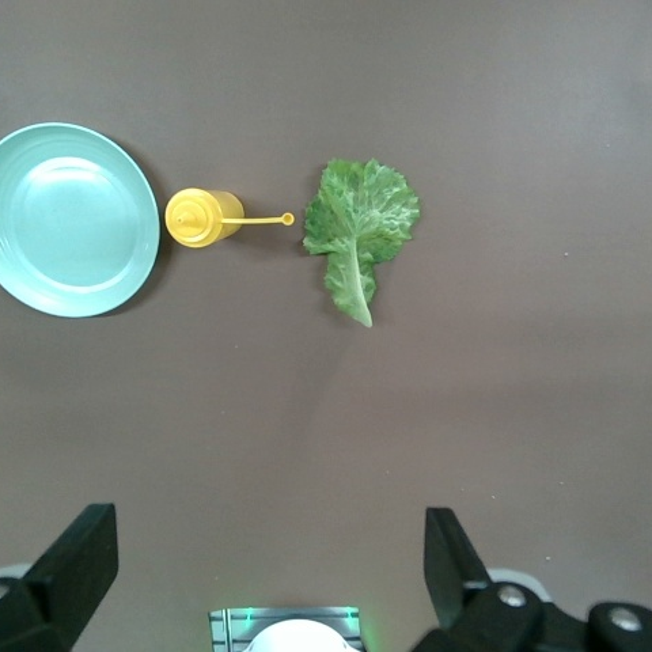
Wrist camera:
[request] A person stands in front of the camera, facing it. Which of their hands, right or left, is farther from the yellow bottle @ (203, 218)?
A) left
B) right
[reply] A
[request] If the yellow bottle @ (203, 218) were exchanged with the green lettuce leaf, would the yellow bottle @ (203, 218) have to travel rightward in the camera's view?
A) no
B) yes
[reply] B
